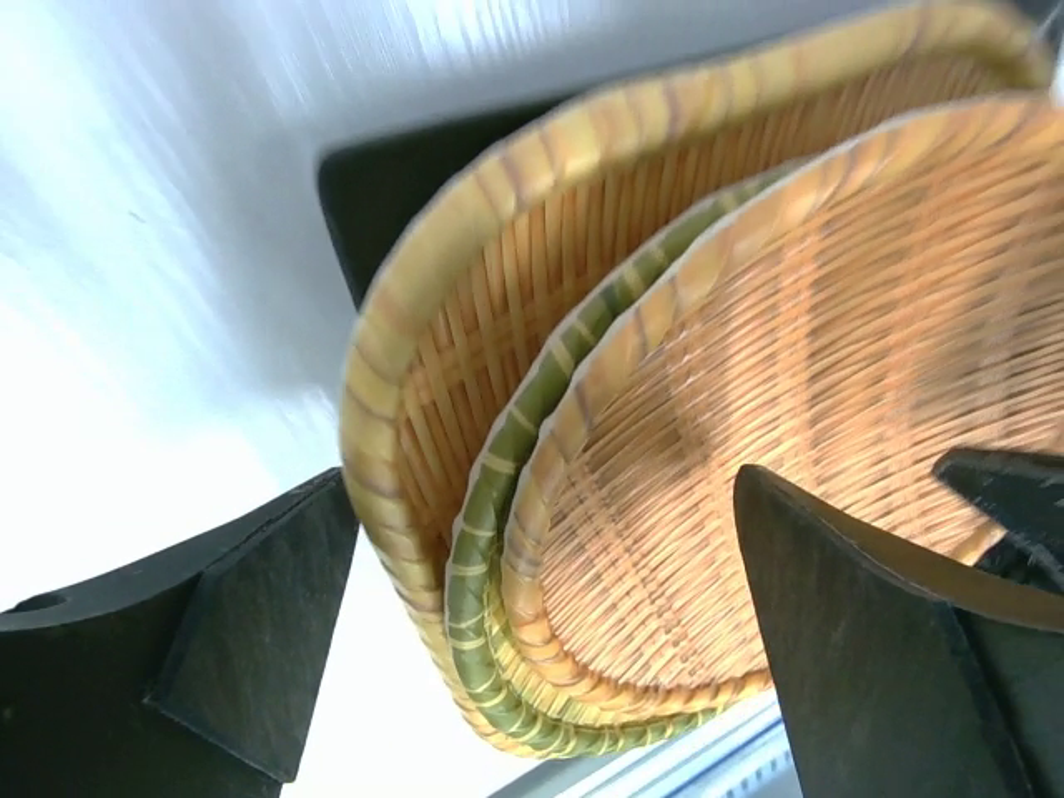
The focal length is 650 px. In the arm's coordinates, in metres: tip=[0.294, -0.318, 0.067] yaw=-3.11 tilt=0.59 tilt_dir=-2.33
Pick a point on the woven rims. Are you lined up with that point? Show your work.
Woven rims: pixel (477, 542)
Where the gripper would land: (544, 483)
Gap right in the picture ≈ -0.022 m
Gap up in the picture ≈ 0.002 m
Picture right, in the arm's axes = (cos(yaw), sin(yaw)) = (cos(-3.11), sin(-3.11)) = (-1.000, -0.032)
Picture up, in the arm's axes = (-sin(yaw), cos(yaw)) = (0.032, -1.000)
Move = gap right * picture right + gap up * picture up = -0.022 * (-1.000, -0.032) + 0.002 * (0.032, -1.000) = (0.022, -0.001) m
Goal = tip + move = (0.294, -0.318) + (0.022, -0.001) = (0.316, -0.319) m
Length of the move = sqrt(0.022^2 + (-0.001)^2) = 0.022 m
Lined up (within 0.02 m)? 0.022 >= 0.02, so no
